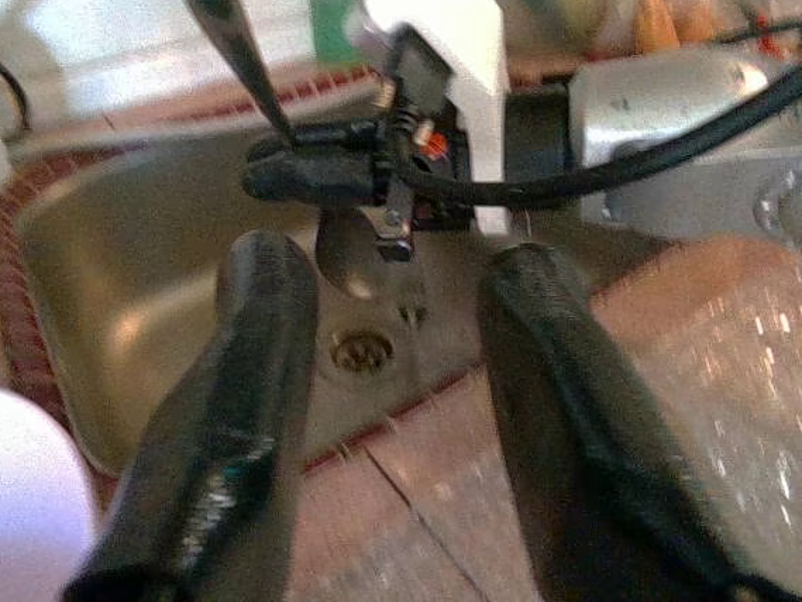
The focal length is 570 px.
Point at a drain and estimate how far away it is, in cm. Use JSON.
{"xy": [361, 354], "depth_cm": 46.7}
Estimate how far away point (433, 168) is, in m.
0.187
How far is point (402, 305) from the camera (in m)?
0.506
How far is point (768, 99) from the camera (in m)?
0.128
